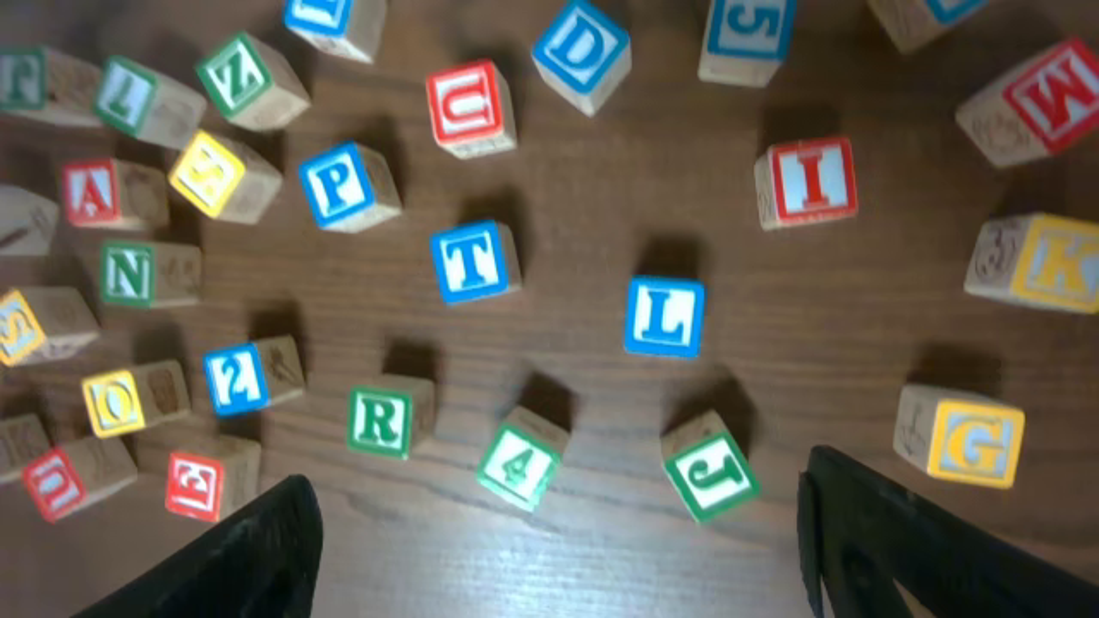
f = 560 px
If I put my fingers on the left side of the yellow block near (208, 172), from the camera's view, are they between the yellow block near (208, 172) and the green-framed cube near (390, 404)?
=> no
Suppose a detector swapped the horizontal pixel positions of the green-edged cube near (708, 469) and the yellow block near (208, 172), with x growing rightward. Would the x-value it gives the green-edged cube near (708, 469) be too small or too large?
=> too small
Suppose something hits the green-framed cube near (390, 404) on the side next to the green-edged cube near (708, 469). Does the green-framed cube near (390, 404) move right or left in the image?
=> left
